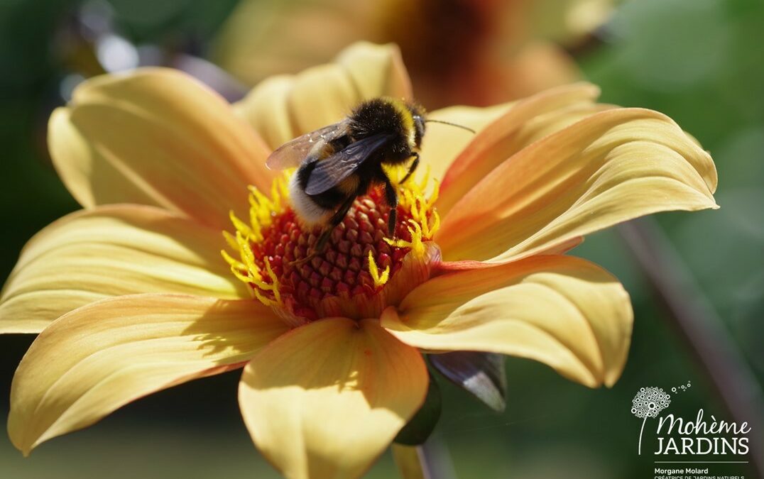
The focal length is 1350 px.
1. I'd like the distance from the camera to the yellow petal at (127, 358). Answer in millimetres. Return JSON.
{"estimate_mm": 128}
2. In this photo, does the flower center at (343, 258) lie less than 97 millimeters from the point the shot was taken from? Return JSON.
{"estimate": false}
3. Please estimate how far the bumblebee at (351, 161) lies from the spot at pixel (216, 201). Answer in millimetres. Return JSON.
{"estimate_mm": 26}
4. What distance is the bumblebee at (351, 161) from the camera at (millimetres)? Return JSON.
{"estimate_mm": 139}
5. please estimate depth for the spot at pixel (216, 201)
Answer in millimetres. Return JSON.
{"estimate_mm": 159}
